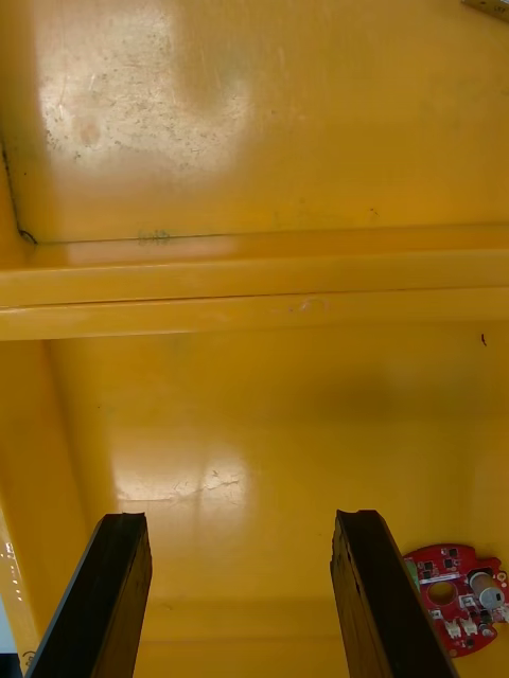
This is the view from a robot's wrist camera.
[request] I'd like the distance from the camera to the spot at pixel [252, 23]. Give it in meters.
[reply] around 0.198 meters
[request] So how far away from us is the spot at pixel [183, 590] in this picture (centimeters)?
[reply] around 31.5 centimeters
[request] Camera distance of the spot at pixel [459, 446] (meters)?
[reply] around 0.268 meters
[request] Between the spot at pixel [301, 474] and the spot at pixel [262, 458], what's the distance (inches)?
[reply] around 1.1 inches
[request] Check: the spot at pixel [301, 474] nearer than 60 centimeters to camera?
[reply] yes
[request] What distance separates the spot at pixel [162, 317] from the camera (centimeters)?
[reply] around 17.6 centimeters
